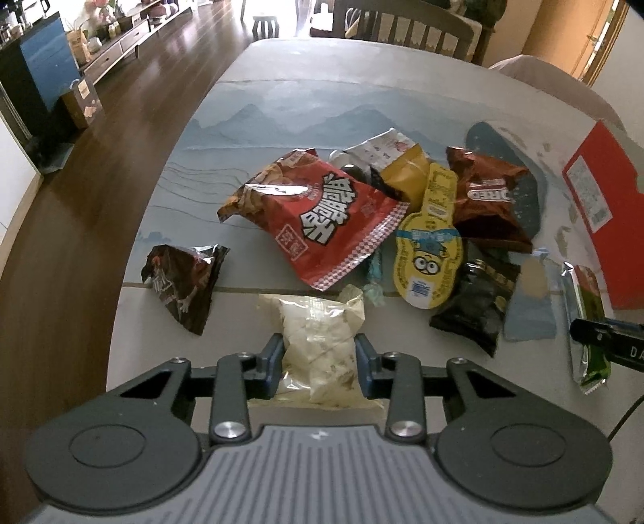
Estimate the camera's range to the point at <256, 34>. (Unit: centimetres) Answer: 218.8 centimetres
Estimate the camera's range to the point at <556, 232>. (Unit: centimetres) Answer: 25.2 centimetres
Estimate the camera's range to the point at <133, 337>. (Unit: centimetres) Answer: 18.1 centimetres
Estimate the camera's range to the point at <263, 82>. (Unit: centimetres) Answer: 33.1 centimetres
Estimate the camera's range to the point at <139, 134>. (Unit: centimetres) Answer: 139.5 centimetres
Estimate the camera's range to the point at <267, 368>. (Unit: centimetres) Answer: 10.5 centimetres
